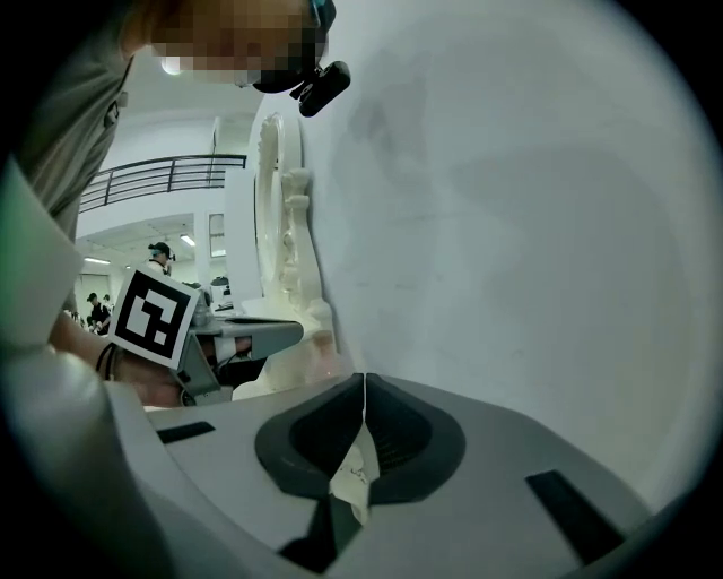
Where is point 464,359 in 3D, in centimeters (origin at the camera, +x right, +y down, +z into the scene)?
(9.3, 6.4, 13.8)

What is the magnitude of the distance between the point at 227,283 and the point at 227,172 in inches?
65.19

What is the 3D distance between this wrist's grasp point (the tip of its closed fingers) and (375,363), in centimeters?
15.3

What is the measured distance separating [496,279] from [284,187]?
0.415 metres

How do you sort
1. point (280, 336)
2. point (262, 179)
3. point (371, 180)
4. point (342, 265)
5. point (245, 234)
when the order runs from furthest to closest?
point (245, 234)
point (262, 179)
point (342, 265)
point (371, 180)
point (280, 336)

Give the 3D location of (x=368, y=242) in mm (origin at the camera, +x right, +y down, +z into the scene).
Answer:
(7, -62, 219)

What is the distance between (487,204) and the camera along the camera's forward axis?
0.105 meters

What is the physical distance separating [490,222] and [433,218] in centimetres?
5.1

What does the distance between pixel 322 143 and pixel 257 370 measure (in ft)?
1.318

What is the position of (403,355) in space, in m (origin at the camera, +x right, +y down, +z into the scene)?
(0.049, 0.081, 0.198)

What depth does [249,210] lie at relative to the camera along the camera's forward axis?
119.4cm

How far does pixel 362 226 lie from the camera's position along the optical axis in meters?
0.225

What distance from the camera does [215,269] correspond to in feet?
7.021

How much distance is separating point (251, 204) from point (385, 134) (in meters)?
1.523

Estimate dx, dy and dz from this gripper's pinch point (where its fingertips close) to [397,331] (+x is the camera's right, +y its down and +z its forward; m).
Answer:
(0.047, -0.002, 0.095)

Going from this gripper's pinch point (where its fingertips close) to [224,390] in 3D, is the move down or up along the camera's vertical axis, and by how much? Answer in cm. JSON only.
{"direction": "down", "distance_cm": 4.3}

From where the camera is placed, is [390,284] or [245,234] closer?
[390,284]

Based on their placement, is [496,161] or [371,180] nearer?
[496,161]

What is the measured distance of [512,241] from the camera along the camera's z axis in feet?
0.319

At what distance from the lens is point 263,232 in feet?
2.406

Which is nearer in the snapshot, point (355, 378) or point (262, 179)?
point (355, 378)

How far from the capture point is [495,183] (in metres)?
0.097

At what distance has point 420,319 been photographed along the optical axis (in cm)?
17.2

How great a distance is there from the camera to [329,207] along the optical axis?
11.20 inches

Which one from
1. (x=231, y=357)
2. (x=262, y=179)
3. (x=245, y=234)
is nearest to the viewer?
(x=231, y=357)

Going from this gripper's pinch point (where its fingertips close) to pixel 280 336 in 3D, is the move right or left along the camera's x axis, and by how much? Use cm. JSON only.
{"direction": "left", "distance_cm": 8.2}

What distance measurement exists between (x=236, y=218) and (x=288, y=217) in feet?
4.066
